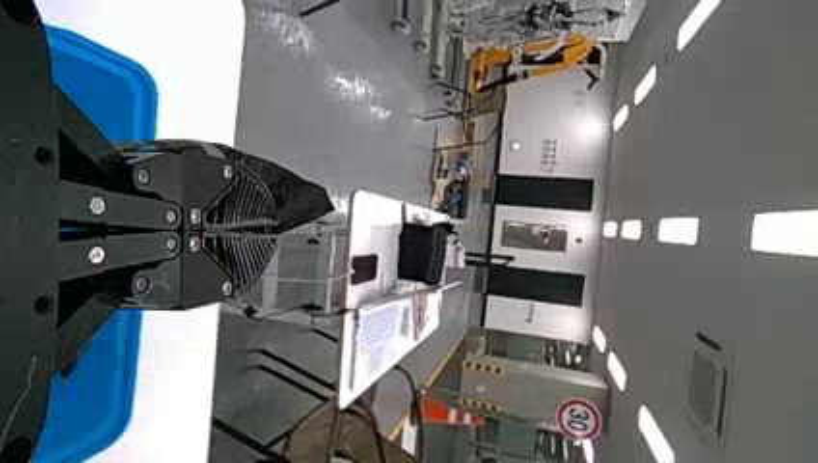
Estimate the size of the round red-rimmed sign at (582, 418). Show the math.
Actual span ≈ 45.0 cm
Edges: (556, 418), (600, 418)
Span in the image = 600 - 556 = 44 px
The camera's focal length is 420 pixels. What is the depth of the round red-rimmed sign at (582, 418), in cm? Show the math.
Distance from the camera = focal length * actual span / span in the image = 420 * 45.0 / 44 = 429.5 cm
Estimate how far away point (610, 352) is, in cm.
708.4
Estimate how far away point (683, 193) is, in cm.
445.5
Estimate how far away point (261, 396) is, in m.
1.95
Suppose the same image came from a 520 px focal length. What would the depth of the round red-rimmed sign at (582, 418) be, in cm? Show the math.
Distance from the camera = focal length * actual span / span in the image = 520 * 45.0 / 44 = 531.8 cm
